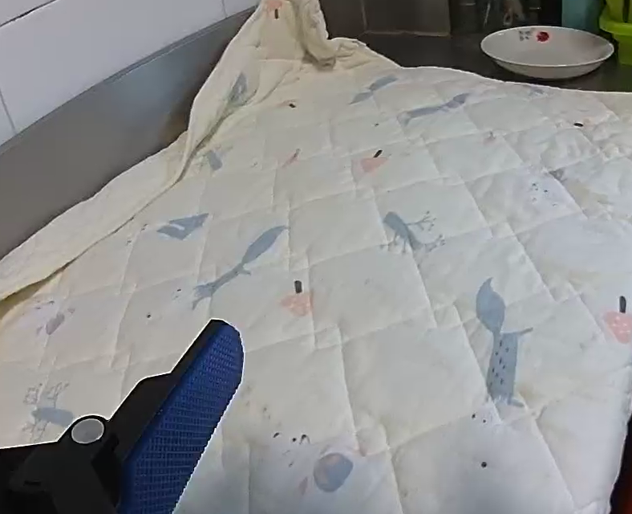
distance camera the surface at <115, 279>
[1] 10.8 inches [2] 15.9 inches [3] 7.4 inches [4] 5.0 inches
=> [2] 15.9 inches
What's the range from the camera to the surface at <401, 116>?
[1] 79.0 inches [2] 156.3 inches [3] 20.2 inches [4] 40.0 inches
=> [3] 20.2 inches
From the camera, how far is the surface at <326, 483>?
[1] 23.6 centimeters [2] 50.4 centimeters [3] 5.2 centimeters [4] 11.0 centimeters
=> [1] 23.6 centimeters
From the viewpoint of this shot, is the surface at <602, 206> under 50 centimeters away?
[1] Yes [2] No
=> [1] Yes
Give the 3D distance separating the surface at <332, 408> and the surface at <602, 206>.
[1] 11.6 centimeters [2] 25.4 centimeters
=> [2] 25.4 centimeters
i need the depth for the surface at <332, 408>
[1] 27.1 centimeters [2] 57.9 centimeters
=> [1] 27.1 centimeters
